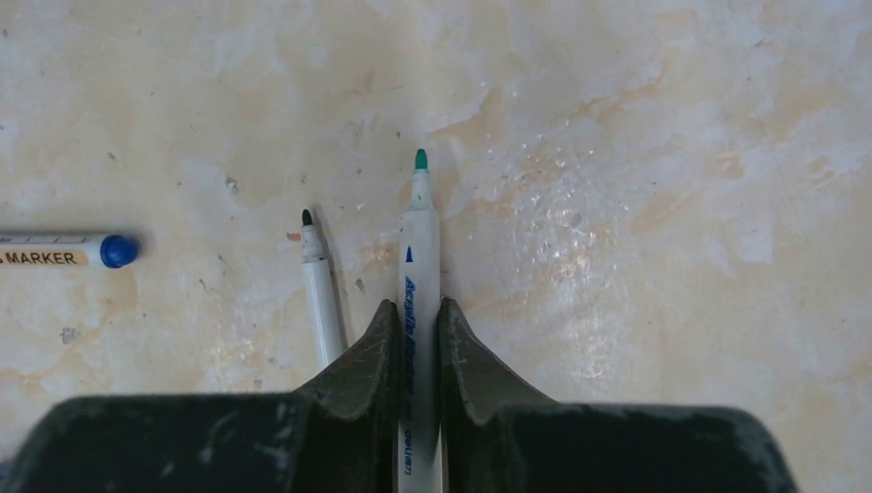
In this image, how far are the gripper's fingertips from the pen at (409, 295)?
approximately 1.7 centimeters

